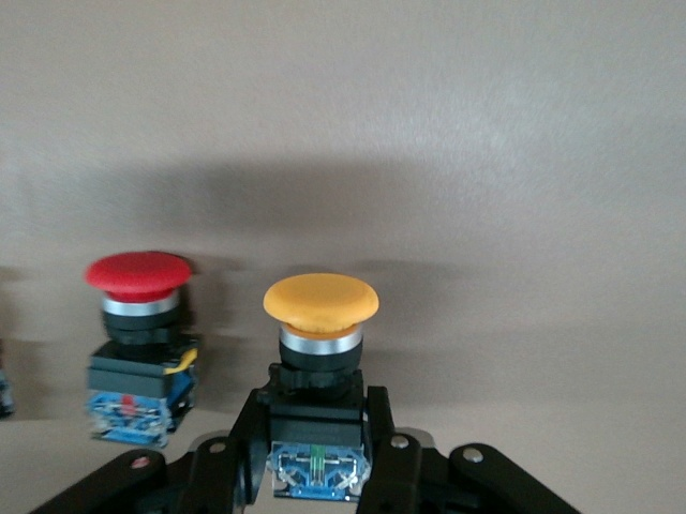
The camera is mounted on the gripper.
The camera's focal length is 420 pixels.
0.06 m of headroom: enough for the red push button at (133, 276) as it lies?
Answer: Yes.
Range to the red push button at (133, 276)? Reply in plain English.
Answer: The red push button at (133, 276) has a depth from the camera of 0.164 m.
